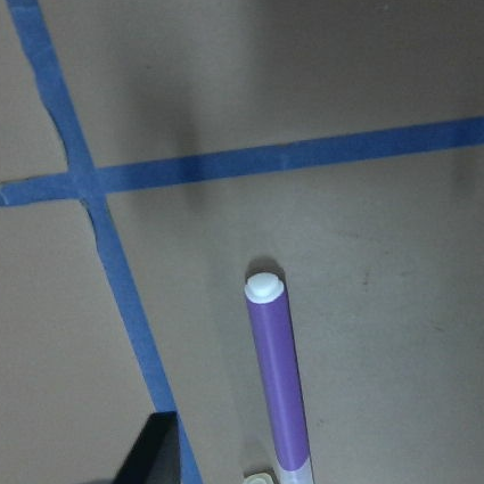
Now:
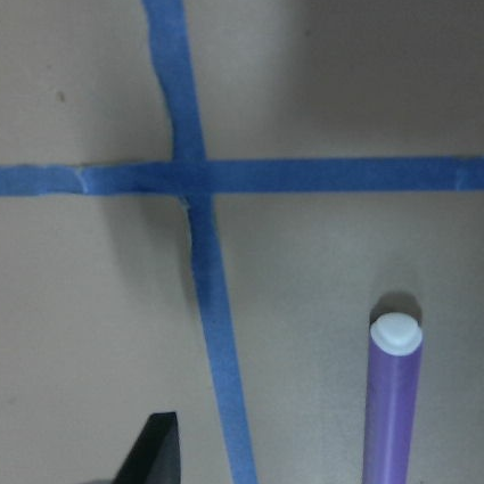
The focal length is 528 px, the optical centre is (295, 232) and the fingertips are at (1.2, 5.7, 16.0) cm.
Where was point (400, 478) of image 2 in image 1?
[295, 411]
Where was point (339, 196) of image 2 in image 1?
[200, 184]
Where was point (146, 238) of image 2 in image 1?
[59, 236]
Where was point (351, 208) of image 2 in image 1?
[210, 193]
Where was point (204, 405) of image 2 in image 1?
[131, 374]
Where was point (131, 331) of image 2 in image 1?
[60, 316]
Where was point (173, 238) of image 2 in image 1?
[80, 233]
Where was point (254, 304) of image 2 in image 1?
[154, 281]
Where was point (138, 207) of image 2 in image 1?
[49, 212]
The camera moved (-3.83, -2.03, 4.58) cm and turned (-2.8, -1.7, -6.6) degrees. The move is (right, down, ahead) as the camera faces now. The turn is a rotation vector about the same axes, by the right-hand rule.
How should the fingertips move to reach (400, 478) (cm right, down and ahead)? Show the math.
In image 1: (295, 411)
Lens distortion: small
With the camera's turn undone = (295, 411) rotated by (2.8, 1.7, 6.6) degrees = (292, 382)
Disparity in x = 292 − 400 = -108 px
Pixels from centre = 292 − 295 = -3 px
Depth = (focal length × move right − pixels from centre × move ahead) / disparity = (528 × (-3.83) − (-3) × 4.58) / (-108) = (-2022.24 − (-13.74)) / (-108) = -2008.5 / (-108) = 18.6 cm
Right of the camera = (x − centre x) × depth / focal length = (400 − 295) × 18.6 / 528 = 3.7 cm
Down from the camera = (y − centre y) × depth / focal length = (478 − 232) × 18.6 / 528 = 8.7 cm
Offset = (right, down, depth) − fingertips = (3.7, 8.7, 18.6) − (1.2, 5.7, 16.0) = (2.5, 3.0, 2.6) cm
Between the fingers? no
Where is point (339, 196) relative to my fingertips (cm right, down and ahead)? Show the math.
In image 1: (200, 184)
Lens distortion: small
With the camera's turn undone = (200, 184) rotated by (2.8, 1.7, 6.6) degrees = (223, 148)
Disparity in x = 223 − 339 = -116 px
Pixels from centre = 223 − 295 = -72 px
Depth = (focal length × move right − pixels from centre × move ahead) / disparity = (528 × (-3.83) − (-72) × 4.58) / (-116) = (-2022.24 − (-329.76)) / (-116) = -1692.48 / (-116) = 14.6 cm
Right of the camera = (x − centre x) × depth / focal length = (339 − 295) × 14.6 / 528 = 1.2 cm
Down from the camera = (y − centre y) × depth / focal length = (196 − 232) × 14.6 / 528 = -1.0 cm
Offset = (right, down, depth) − fingertips = (1.2, -1.0, 14.6) − (1.2, 5.7, 16.0) = (0.0, -6.7, -1.4) cm
Between the fingers? no
